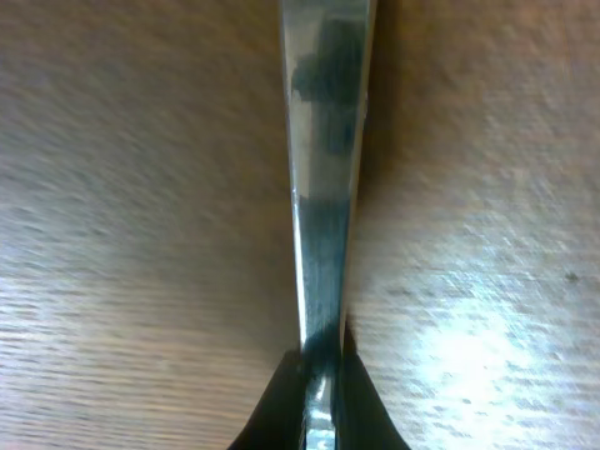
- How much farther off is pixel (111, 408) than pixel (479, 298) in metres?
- ~0.029 metres
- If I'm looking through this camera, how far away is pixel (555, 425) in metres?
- ~0.095 metres
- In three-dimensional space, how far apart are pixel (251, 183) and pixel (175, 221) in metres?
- ~0.019 metres
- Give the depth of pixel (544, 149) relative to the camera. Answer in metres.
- ~0.071 metres
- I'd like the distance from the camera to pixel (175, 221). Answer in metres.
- ~0.087 metres
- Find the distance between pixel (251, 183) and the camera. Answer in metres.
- ~0.081 metres
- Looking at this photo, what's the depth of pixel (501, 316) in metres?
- ~0.085 metres
